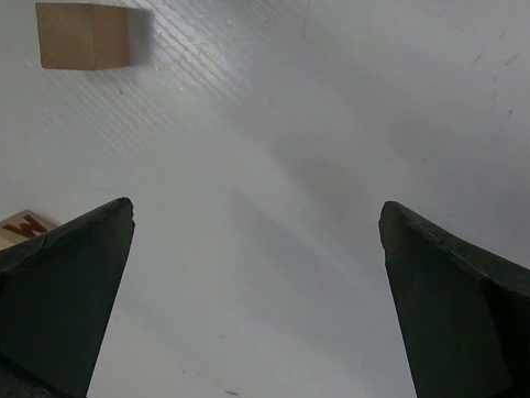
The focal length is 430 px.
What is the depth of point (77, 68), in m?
0.201
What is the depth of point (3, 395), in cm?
8.0
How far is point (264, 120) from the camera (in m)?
0.217
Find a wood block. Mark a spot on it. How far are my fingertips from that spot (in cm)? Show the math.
Where the fingertips would meet: pixel (255, 209), depth ~ 14.9 cm
Wood block: pixel (81, 36), depth ~ 19.6 cm
Forward = object depth - fingertip depth = 19.6 - 14.9 = 4.7 cm
Right of the fingertips ~ -8.1 cm
Down from the fingertips ~ -7.3 cm
Straight-line distance = sqrt(forward**2 + right**2 + down**2) = sqrt(4.7**2 + (-8.1)**2 + (-7.3)**2) = 11.9 cm
